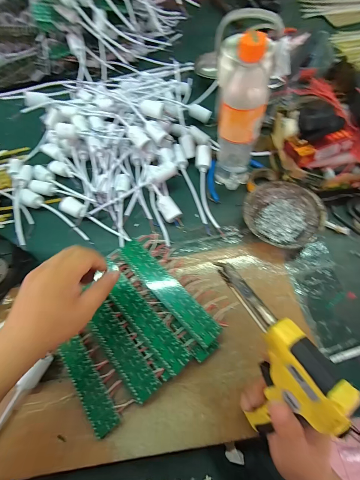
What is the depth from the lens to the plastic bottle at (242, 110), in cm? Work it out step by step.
Edge pixels: (248, 31), (236, 189)
Physical span across the line of sight ≈ 24.6 cm
Span in the image = sqrt((248 - 236)^2 + (189 - 31)^2) = 158 px
Focal length ≈ 230 px
Depth = focal length * physical span / span in the image = 230 * 24.6 / 158 = 35.8 cm
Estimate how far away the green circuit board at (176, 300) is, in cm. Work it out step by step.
Edge pixels: (126, 244), (216, 342)
Physical span across the line of sight ≈ 20.6 cm
Span in the image = sqrt((216 - 126)^2 + (342 - 244)^2) = 133 px
Depth = focal length * physical span / span in the image = 230 * 20.6 / 133 = 35.6 cm
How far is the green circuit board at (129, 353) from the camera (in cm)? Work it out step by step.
Edge pixels: (96, 312), (150, 397)
Physical span across the line of sight ≈ 14.2 cm
Span in the image = sqrt((150 - 96)^2 + (397 - 312)^2) = 101 px
Depth = focal length * physical span / span in the image = 230 * 14.2 / 101 = 32.3 cm
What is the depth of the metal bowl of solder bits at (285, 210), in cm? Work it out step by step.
Edge pixels: (242, 215), (327, 215)
Physical span across the line of sight ≈ 14.5 cm
Span in the image = 327 - 242 = 85 px
Depth = focal length * physical span / span in the image = 230 * 14.5 / 85 = 39.2 cm
